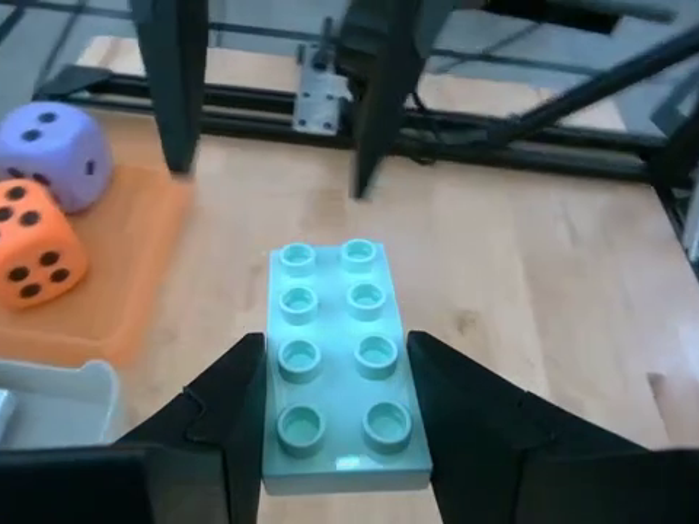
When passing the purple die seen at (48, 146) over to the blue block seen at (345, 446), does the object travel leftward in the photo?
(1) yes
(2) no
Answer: 2
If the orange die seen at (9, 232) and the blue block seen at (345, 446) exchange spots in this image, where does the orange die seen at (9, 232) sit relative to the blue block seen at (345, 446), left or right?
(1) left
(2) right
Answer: 2
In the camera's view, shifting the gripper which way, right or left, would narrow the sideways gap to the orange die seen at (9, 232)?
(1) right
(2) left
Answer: 2
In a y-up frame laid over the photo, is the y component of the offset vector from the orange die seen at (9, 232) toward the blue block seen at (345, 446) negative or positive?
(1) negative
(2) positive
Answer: 1
